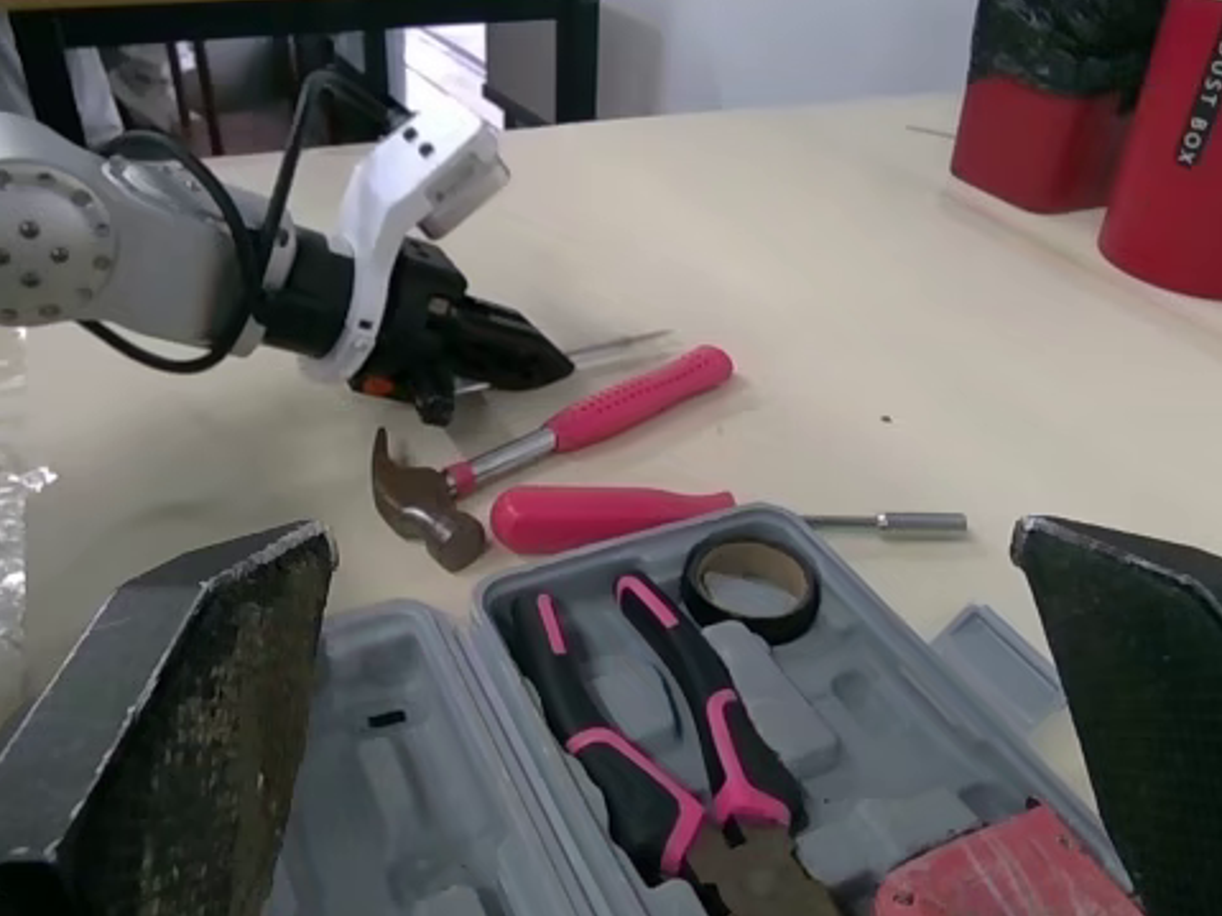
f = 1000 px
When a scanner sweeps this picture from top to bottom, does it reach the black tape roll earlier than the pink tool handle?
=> no
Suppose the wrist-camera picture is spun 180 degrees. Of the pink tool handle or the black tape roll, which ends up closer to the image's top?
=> the black tape roll
